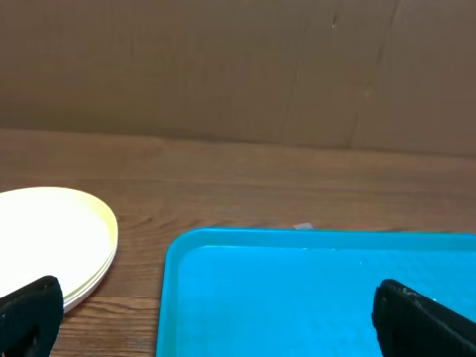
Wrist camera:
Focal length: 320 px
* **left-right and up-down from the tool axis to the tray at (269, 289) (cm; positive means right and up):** 4.9, -16.2
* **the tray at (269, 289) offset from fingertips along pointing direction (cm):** 16.4
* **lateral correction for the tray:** right
